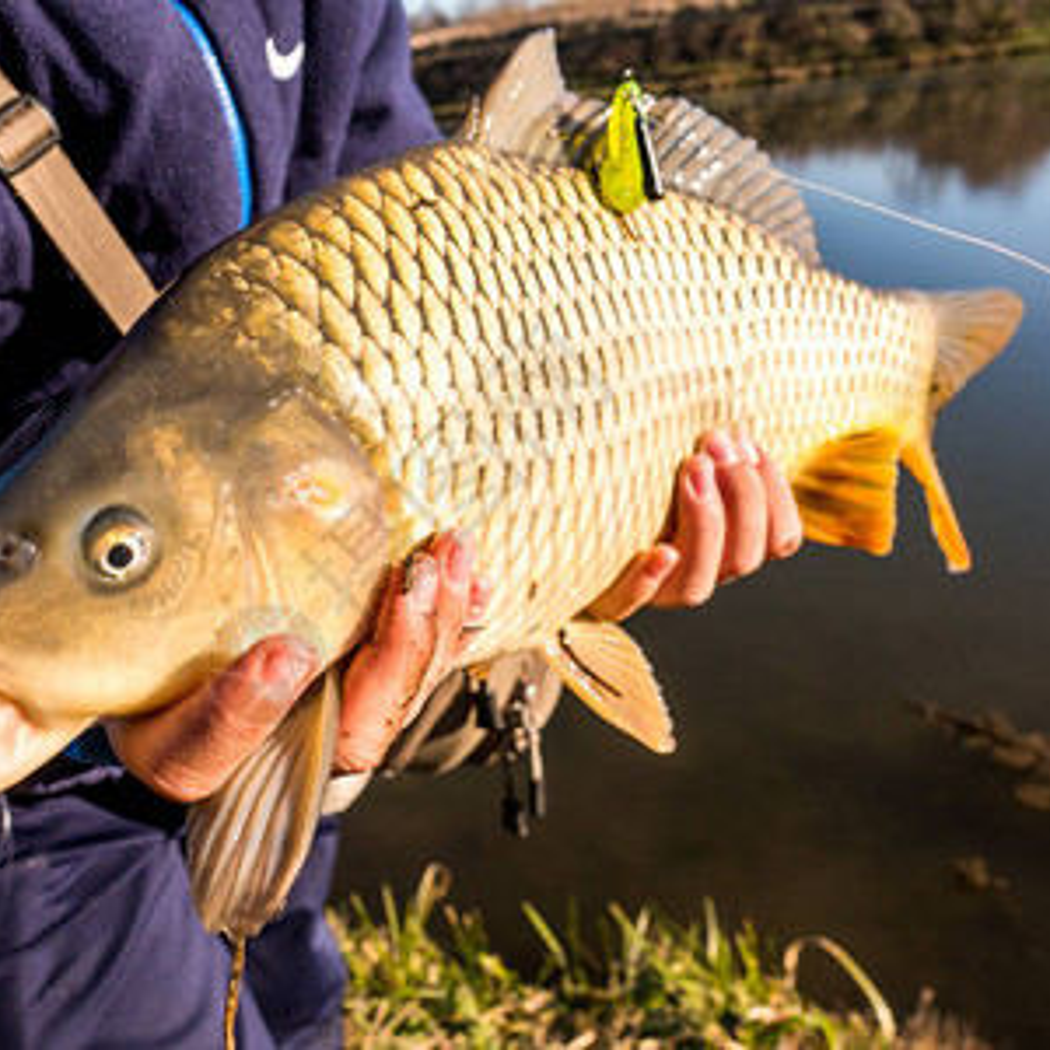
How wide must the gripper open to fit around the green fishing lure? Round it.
0.02 m.
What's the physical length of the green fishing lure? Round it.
0.05 m.
